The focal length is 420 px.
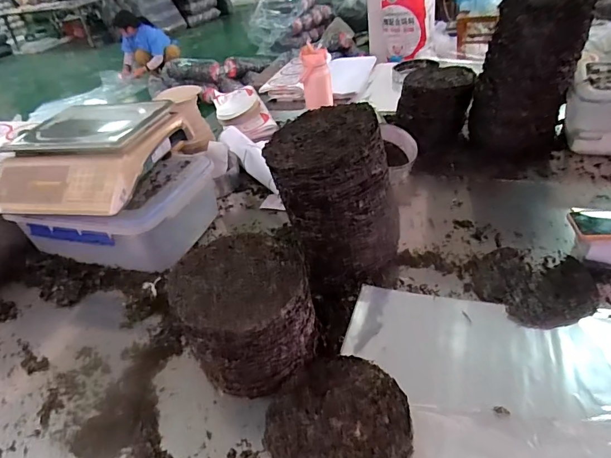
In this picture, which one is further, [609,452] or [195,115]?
[195,115]

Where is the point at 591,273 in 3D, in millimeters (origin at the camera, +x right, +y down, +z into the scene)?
(515, 81, 763)

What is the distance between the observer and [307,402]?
611 mm

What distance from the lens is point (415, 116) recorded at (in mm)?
1205

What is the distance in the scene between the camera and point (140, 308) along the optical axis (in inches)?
32.74

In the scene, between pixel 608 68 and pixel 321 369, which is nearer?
pixel 321 369

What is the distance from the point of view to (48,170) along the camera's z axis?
2.806ft

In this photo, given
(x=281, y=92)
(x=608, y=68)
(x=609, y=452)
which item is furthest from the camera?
(x=281, y=92)

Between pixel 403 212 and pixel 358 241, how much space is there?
244 mm

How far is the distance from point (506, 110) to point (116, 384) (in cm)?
106.2

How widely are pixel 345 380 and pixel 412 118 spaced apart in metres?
0.832

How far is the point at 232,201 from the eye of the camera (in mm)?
1144

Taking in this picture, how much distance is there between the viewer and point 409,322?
0.715 metres

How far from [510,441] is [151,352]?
1.870 ft

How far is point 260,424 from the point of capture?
0.613m

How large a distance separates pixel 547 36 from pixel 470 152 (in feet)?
1.125

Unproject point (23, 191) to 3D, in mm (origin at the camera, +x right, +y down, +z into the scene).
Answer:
(-573, -75, 863)

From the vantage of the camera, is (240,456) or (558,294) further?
(558,294)

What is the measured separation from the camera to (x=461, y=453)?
542mm

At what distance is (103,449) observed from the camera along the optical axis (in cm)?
61.1

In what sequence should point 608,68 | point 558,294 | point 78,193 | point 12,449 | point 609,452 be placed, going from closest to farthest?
1. point 609,452
2. point 12,449
3. point 558,294
4. point 78,193
5. point 608,68

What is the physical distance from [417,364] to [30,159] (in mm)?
848

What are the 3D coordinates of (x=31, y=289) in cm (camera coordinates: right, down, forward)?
(-61.2, 13.5, 94.8)
